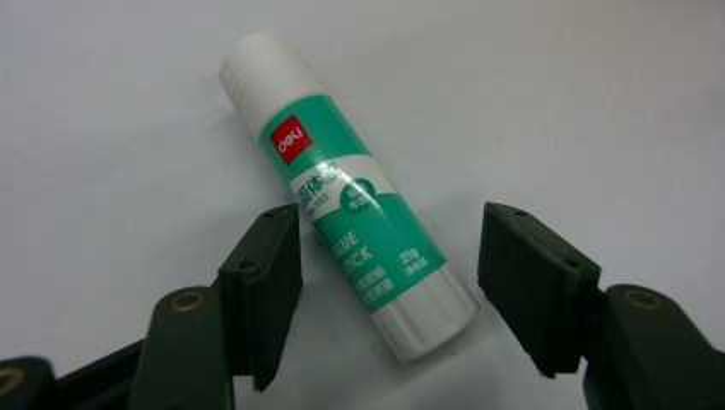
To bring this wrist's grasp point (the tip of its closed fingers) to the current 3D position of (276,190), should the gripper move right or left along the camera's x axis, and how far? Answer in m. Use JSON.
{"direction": "left", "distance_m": 0.037}

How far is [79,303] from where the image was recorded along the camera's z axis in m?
0.105

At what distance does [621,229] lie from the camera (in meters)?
0.123

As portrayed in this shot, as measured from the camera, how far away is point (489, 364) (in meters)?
0.107

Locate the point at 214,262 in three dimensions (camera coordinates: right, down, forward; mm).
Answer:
(-44, 17, 111)

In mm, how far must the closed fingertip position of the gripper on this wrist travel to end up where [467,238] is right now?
25

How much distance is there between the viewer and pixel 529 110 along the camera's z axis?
0.442 feet

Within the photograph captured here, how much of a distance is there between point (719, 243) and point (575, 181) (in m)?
0.051

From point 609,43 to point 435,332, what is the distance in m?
0.138

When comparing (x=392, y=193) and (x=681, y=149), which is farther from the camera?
(x=681, y=149)

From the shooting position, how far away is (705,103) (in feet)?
0.462

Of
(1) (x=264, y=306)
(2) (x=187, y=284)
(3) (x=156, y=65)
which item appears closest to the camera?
(1) (x=264, y=306)

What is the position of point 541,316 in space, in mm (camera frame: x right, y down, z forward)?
(35, 22, 72)

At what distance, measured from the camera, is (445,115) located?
13.2 centimetres

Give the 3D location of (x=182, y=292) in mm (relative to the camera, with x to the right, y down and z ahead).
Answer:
(-31, 15, 64)

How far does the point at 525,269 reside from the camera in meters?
0.076

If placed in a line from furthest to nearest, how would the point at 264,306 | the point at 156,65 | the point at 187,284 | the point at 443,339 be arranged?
the point at 156,65
the point at 187,284
the point at 443,339
the point at 264,306

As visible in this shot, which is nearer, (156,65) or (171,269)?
(171,269)

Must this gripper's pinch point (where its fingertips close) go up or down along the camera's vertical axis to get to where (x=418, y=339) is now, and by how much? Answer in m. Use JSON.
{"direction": "down", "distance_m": 0.024}

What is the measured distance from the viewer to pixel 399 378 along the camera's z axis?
105mm

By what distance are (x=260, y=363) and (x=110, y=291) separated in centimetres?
6.8

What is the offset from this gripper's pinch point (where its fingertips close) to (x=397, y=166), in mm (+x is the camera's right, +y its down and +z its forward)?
(2, -20, 11)

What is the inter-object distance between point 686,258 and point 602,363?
9.1cm

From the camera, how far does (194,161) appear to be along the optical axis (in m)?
0.121

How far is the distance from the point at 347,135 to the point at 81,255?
0.285ft

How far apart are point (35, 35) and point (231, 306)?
0.458 ft
